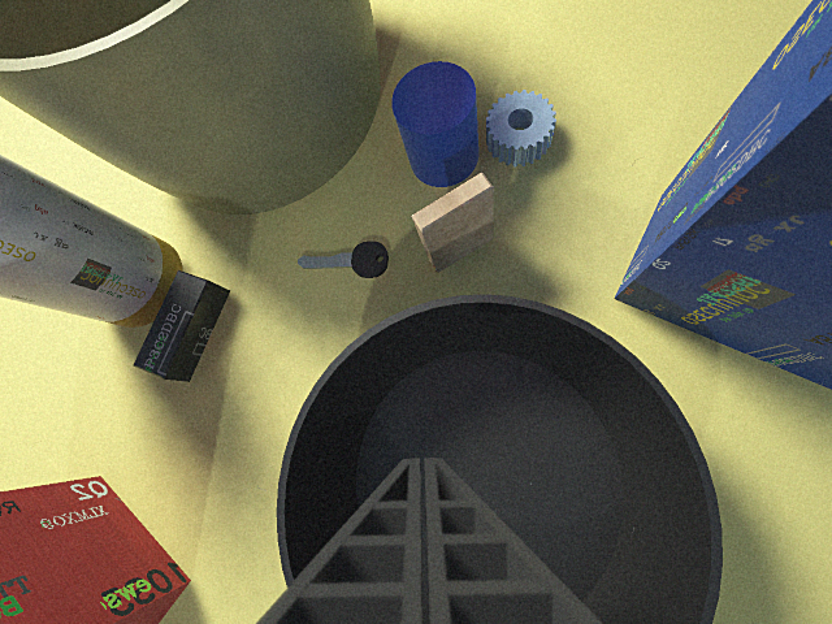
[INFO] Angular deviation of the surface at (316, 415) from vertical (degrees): 3
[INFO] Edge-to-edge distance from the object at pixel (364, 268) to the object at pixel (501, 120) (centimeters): 7
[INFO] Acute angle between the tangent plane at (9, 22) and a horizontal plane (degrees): 89
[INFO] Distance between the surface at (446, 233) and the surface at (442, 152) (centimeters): 4
